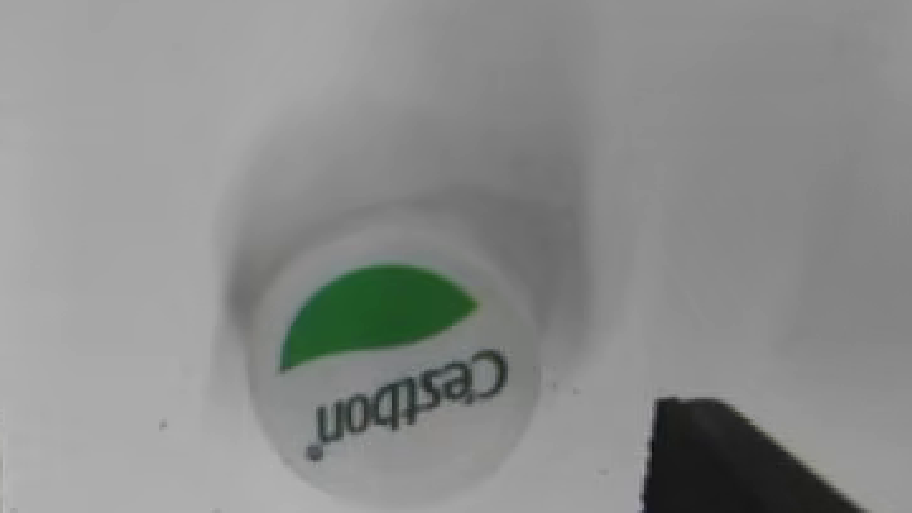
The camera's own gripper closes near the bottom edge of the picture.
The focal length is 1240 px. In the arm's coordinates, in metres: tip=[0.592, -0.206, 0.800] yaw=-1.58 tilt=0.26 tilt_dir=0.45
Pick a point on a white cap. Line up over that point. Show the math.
White cap: pixel (395, 362)
Where the gripper would land: (332, 472)
Error right in the image ≈ 0.007 m
Error up in the image ≈ 0.012 m
Image right, in the arm's axes = (cos(yaw), sin(yaw)) = (cos(-1.58), sin(-1.58)) = (-0.009, -1.000)
Image up, in the arm's axes = (-sin(yaw), cos(yaw)) = (1.000, -0.009)
Move = error right · image right + error up · image up = 0.007 · (-0.009, -1.000) + 0.012 · (1.000, -0.009) = (0.012, -0.007) m
New position = tip + move = (0.592, -0.206) + (0.012, -0.007) = (0.604, -0.213) m
Length of the move = √(0.012² + (-0.007)²) = 0.014 m
Lined up already (within 0.02 m)? 0.014 < 0.02, so yes
